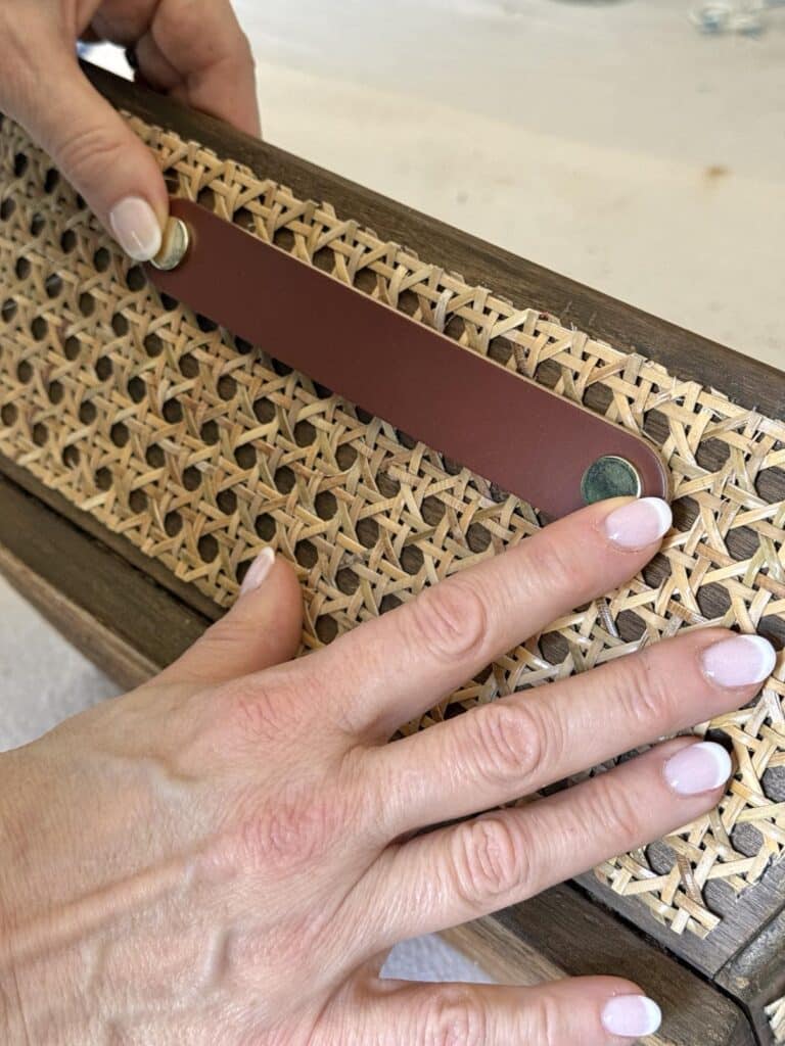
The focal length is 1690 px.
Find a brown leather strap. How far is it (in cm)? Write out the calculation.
Position in the image: (399, 367)
Edge pixels: (173, 212), (666, 492)
Size in pixels = √((666 − 173)² + (492 − 212)²) = 567 px
Real size ≈ 11.3 cm
Depth = focal length × real size / size in pixels = 1690 × 11.3 / 567 = 33.7 cm
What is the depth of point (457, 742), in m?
0.31
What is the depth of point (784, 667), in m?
0.30
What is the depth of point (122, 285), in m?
0.39
